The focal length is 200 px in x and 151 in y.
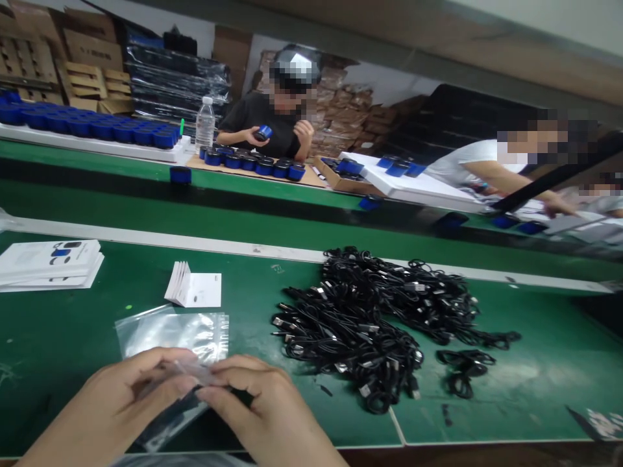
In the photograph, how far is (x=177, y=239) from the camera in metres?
0.337

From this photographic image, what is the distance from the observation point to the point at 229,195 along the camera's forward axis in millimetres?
591

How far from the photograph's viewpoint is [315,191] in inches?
30.95

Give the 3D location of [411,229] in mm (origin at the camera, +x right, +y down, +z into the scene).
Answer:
(389, -24, 1009)

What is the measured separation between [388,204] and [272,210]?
1.609 ft

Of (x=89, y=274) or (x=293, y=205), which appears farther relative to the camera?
(x=293, y=205)

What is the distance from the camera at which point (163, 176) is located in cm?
51.5

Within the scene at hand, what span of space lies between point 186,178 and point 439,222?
1.006 m

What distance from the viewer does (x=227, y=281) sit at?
12.39 inches

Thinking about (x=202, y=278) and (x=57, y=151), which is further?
(x=57, y=151)

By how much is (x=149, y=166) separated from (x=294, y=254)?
1.901 feet

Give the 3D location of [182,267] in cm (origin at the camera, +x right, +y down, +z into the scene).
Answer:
(-18.4, 6.8, 25.8)

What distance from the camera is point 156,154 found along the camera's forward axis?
1.780ft

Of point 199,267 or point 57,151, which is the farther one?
point 57,151

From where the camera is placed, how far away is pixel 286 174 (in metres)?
0.747

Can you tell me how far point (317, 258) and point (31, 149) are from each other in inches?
35.43

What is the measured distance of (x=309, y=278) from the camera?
401 millimetres

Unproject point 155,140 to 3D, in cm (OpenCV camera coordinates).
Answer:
(-47.3, -38.9, 52.0)

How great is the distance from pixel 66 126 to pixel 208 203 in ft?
1.709

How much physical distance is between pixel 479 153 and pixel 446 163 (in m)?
0.190

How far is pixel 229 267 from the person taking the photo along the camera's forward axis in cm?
34.2
